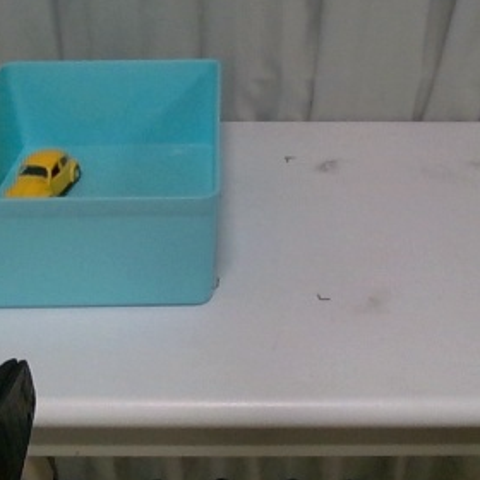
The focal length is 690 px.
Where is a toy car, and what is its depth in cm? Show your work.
Pixel: (48, 172)
Edge pixels: (18, 173), (79, 173)
Apparent size = 79 - 18 = 61 px
Real size ≈ 6.0 cm
Depth = focal length · real size / apparent size = 690 · 6.0 / 61 = 67.9 cm
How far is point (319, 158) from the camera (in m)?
0.78
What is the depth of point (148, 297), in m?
0.52
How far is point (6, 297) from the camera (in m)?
0.52
